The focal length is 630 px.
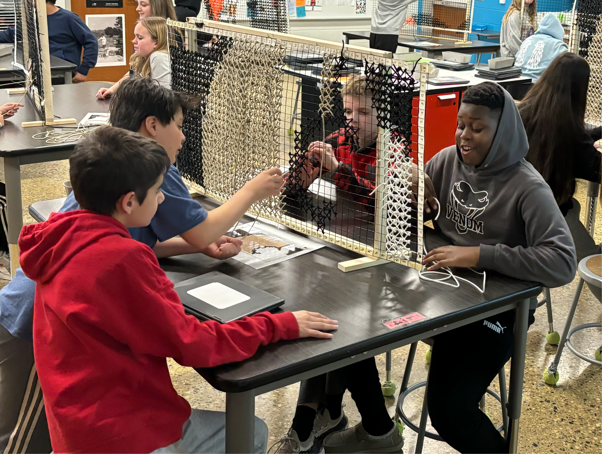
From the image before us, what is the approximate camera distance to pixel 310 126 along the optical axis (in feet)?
5.51

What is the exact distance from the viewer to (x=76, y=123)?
2957 millimetres

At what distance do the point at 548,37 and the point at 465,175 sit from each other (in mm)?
2920

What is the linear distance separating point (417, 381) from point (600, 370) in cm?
73

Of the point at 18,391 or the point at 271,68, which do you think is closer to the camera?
the point at 18,391

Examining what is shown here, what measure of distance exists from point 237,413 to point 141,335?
0.24 metres

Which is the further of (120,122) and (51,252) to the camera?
(120,122)

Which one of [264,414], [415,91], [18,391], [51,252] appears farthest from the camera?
[264,414]

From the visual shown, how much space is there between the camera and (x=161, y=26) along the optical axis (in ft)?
11.0

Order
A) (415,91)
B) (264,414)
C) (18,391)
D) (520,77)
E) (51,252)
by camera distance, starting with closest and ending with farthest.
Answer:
(51,252) < (18,391) < (415,91) < (264,414) < (520,77)

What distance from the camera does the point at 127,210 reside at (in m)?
1.19

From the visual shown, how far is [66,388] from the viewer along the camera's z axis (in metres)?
1.12

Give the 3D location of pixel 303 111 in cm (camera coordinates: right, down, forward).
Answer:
(1, -35, 190)

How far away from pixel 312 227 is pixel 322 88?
42 centimetres

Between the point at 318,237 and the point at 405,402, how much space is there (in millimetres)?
777

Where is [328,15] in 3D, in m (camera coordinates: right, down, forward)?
(0.37, -2.84, 8.52)

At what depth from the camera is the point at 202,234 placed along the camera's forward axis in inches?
63.4

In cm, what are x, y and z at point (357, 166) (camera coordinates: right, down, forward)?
(15, -16, 171)

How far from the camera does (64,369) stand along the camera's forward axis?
44.6 inches

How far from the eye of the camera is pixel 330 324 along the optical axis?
133 centimetres

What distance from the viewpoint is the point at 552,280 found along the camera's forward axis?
1.54 m

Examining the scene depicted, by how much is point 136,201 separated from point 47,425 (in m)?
0.63

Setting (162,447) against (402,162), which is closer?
(162,447)
